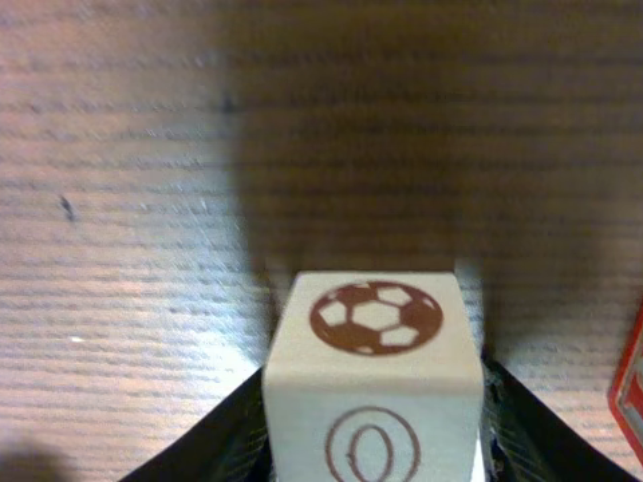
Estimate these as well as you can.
Report the block seen at <374, 372>'s offset above or below the gripper's aim line in the gripper's own frame.

0.030 meters up

